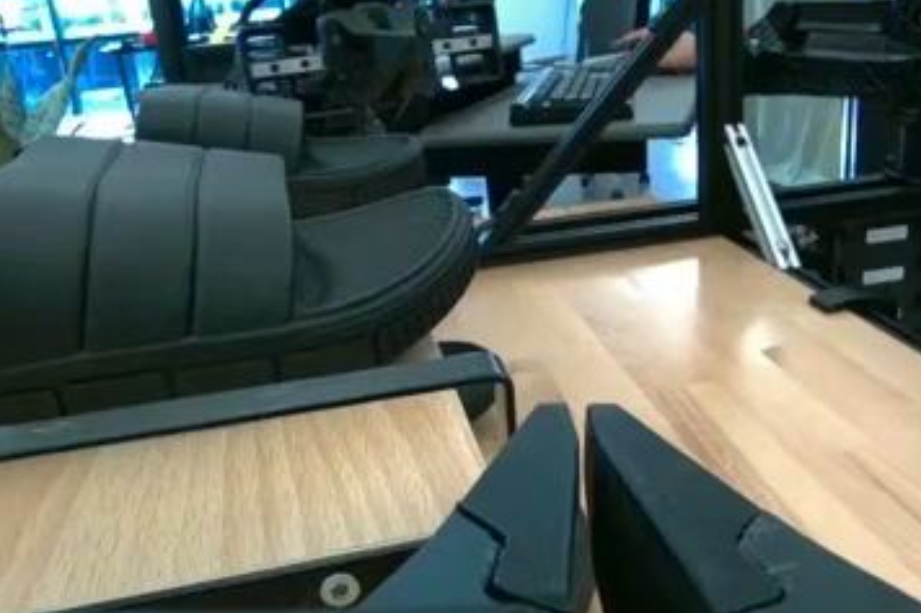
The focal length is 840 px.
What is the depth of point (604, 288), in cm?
68.9
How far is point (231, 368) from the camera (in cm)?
20.5
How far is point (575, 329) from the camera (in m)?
0.62
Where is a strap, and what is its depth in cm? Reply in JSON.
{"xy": [208, 117], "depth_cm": 39.4}
